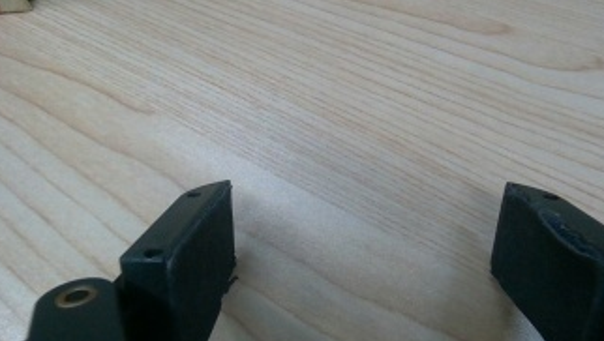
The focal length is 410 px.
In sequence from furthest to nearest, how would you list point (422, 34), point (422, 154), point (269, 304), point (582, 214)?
1. point (422, 34)
2. point (422, 154)
3. point (269, 304)
4. point (582, 214)

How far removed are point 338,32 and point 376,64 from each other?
0.81 inches

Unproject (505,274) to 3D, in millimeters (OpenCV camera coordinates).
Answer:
(47, 24, 91)

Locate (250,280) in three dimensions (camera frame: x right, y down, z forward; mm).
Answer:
(-13, 28, 103)

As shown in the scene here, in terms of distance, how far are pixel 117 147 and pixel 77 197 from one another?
0.02 metres

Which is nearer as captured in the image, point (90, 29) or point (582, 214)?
point (582, 214)

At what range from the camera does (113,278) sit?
4.16 inches

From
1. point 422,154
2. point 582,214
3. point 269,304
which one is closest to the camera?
point 582,214

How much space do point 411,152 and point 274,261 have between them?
0.05 m

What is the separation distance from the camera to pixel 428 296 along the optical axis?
0.321 ft

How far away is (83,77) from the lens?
0.14 meters

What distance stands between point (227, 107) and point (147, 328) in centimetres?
8.1

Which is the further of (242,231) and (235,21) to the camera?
(235,21)

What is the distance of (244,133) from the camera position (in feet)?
0.42

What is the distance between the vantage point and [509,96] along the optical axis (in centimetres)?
13.0

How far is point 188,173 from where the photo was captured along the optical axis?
0.12 metres

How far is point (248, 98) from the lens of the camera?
135 mm

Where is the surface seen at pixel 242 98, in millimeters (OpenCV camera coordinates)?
(-19, -23, 135)

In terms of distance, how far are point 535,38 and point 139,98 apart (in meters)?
0.14

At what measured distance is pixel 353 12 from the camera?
15.5cm

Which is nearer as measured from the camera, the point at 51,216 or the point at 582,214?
the point at 582,214

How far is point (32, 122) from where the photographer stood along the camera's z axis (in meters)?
0.14

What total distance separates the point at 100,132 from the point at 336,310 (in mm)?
91
